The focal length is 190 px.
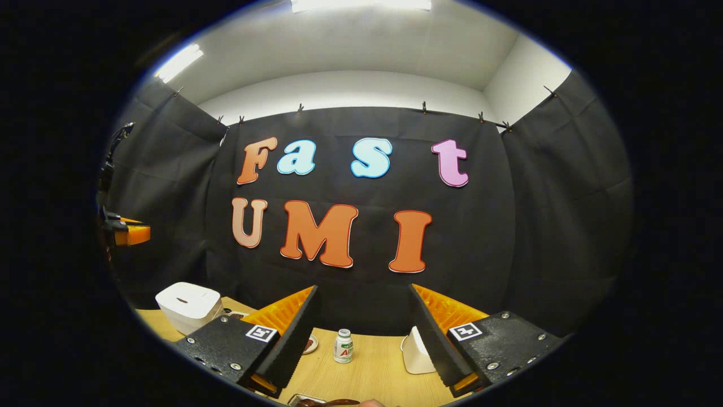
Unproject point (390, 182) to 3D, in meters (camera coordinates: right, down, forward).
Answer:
(0.119, -0.124, 0.793)

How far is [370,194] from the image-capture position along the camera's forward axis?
31.13 inches

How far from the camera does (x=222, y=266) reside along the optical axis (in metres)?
0.781

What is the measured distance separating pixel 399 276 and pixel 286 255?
0.527 meters

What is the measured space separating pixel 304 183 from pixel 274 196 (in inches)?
7.01

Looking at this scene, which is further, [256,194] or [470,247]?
[256,194]

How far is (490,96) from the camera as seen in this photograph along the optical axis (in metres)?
1.358

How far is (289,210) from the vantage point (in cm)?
81.1

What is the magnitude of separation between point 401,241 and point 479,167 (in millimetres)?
591

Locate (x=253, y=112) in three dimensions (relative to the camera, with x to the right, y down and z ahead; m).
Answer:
(-1.194, -1.158, 1.416)

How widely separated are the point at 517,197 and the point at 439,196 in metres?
0.463

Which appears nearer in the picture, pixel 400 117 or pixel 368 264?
pixel 368 264

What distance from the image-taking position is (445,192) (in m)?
0.760

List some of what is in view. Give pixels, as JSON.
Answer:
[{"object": "wooden table", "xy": [373, 373]}]

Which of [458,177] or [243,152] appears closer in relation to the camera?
[458,177]

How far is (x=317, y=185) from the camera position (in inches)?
32.46

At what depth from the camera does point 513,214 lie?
0.688 m

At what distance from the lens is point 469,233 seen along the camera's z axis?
0.707 meters
